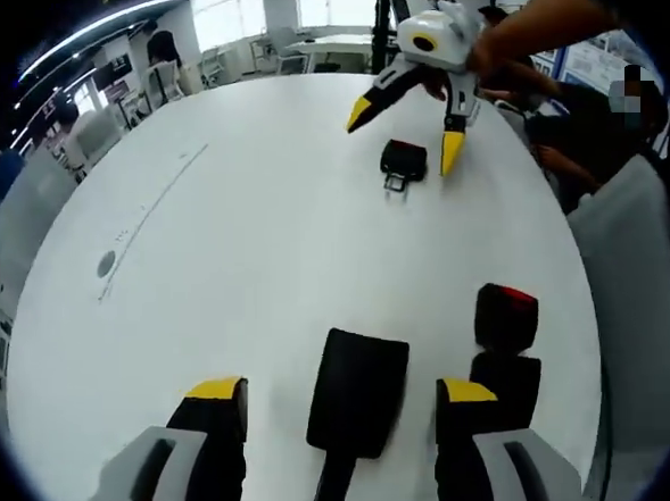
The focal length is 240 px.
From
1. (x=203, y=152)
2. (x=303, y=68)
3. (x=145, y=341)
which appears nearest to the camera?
(x=145, y=341)

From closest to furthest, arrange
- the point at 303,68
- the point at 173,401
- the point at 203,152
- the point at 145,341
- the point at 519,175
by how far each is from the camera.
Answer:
the point at 173,401 < the point at 145,341 < the point at 519,175 < the point at 203,152 < the point at 303,68

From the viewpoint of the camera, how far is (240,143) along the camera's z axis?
325 mm

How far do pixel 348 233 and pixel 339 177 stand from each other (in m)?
0.080

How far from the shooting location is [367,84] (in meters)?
0.480

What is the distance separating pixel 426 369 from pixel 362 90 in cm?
53.7

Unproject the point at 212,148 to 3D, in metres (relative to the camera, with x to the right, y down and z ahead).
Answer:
(-0.198, -0.169, 0.330)

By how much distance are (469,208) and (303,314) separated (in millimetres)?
200

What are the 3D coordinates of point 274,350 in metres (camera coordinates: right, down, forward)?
(-0.043, 0.070, 0.156)

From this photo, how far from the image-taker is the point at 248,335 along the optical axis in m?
0.163

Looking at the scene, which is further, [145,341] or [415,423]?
[145,341]

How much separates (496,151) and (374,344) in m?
0.372

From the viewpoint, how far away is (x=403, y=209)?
0.228m

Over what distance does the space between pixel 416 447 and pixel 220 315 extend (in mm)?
176

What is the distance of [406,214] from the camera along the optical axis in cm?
22.4

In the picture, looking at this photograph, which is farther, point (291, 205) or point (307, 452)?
point (291, 205)

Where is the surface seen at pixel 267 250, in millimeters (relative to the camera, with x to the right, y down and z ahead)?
(-59, 0, 206)

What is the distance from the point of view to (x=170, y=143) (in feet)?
1.245

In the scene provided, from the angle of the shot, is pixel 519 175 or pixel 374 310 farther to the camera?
pixel 519 175

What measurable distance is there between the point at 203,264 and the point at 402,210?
197mm

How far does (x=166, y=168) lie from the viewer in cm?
31.6

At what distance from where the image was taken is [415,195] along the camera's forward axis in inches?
9.38

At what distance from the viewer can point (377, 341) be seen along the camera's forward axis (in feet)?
0.419
